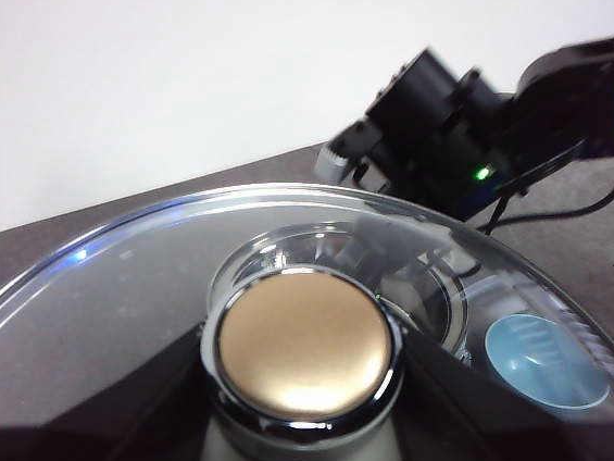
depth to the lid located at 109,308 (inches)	7.4
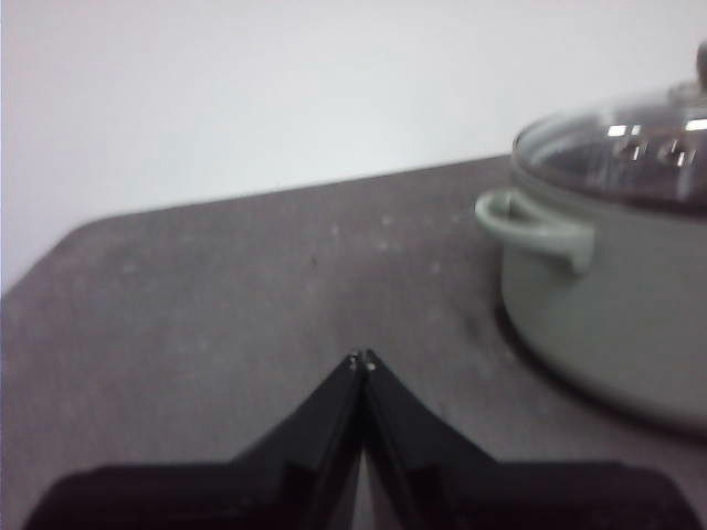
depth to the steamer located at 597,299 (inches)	10.0
